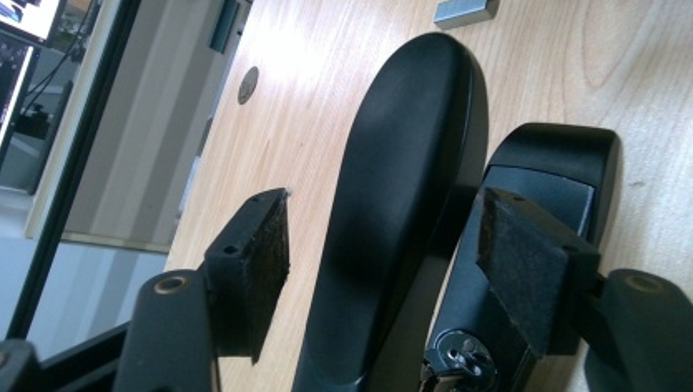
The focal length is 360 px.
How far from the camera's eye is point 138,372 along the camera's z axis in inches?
1.85

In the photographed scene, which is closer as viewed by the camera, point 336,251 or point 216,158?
point 336,251

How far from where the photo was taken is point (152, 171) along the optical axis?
1346 millimetres

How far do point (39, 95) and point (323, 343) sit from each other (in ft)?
6.537

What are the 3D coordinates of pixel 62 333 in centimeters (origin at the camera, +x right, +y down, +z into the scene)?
(-95.2, 45.9, 120.6)

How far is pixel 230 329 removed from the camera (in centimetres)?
7.4

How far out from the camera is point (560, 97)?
0.163 m

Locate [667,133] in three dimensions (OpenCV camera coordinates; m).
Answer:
(0.119, -0.023, 0.132)

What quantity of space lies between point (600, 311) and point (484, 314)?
0.097 m

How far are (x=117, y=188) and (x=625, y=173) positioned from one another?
57.36 inches

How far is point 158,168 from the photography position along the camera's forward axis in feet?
4.464

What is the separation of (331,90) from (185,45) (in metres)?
1.286

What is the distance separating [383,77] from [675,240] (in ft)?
0.384

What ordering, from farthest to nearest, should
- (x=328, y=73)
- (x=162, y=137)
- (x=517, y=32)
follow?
(x=162, y=137), (x=328, y=73), (x=517, y=32)

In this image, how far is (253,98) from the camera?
16.52 inches

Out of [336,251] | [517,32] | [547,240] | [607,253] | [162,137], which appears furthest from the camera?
[162,137]

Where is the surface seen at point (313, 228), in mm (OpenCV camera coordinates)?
(-25, 25, 278)

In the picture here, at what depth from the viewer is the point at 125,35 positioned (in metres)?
0.972

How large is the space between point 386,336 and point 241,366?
0.864 ft

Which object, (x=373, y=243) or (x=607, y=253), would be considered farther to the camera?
(x=607, y=253)

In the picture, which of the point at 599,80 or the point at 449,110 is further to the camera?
the point at 599,80

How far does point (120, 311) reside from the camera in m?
1.303

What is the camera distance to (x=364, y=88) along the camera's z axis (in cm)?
27.0
